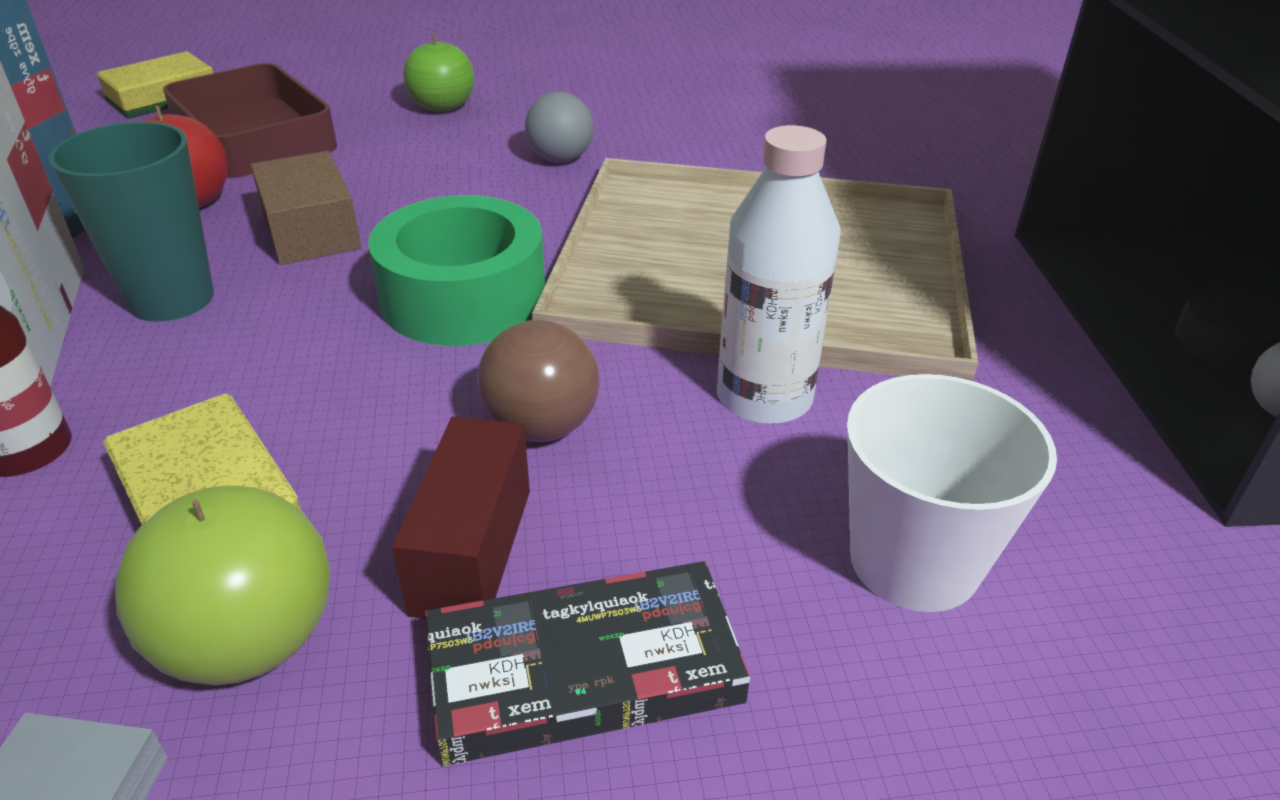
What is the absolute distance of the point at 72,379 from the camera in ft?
1.904

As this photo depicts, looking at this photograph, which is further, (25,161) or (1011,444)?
(25,161)

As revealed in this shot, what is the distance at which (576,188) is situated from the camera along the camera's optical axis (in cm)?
78.0

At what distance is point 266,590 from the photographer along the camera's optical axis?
382 millimetres

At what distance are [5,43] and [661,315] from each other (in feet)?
1.509

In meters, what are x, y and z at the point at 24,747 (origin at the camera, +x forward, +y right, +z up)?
(0.371, -0.236, -0.133)

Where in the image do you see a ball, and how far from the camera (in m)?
[559,127], 0.776 m

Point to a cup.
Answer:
(945, 462)

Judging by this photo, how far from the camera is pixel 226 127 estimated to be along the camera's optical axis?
856 millimetres

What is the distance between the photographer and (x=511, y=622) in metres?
0.420

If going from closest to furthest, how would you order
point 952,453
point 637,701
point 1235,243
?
1. point 637,701
2. point 952,453
3. point 1235,243

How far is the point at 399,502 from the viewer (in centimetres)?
50.4

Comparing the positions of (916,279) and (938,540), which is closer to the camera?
(938,540)

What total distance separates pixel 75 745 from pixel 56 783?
16 mm

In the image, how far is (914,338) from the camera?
61.9cm

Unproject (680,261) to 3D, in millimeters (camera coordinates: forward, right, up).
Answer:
(689, 29, 99)

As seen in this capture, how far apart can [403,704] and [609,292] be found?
1.075 feet

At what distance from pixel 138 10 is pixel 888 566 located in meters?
1.092

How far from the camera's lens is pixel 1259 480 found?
477mm
